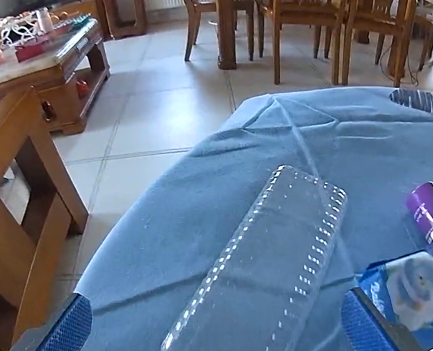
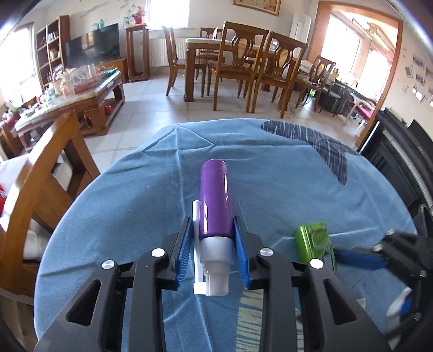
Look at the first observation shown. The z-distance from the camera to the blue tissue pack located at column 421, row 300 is 4.4 inches.
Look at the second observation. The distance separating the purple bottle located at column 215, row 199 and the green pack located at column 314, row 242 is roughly 3.5 inches.
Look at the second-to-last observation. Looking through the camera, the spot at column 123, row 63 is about 88.5 inches away.
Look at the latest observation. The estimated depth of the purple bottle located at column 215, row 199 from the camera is 4.8 inches.
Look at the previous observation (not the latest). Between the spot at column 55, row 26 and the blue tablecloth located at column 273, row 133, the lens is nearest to the blue tablecloth located at column 273, row 133.
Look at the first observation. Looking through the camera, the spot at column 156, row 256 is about 6.2 inches away.
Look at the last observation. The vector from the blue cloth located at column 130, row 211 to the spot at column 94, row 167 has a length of 35.6 inches.
